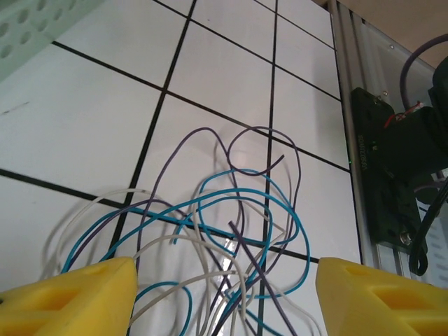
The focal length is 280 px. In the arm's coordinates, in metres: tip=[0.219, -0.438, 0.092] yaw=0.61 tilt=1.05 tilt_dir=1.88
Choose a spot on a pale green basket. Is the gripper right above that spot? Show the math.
Pale green basket: at (31, 24)
Going straight down, the gripper lands at: (168, 290)
Offset right in the image ≈ -0.100 m
Offset up in the image ≈ 0.132 m
Image right, in the arm's axes = (cos(yaw), sin(yaw)) = (cos(0.61), sin(0.61)) = (0.820, 0.573)
Image up, in the arm's axes = (-sin(yaw), cos(yaw)) = (-0.573, 0.820)
Move = offset right × image right + offset up × image up = -0.100 × (0.820, 0.573) + 0.132 × (-0.573, 0.820) = (-0.158, 0.051) m
Target = tip + move = (0.219, -0.438) + (-0.158, 0.051) = (0.061, -0.387) m
Length of the move = √((-0.158)² + 0.051²) = 0.166 m
Lined up (within 0.02 m)? 0.166 ≥ 0.02, so no
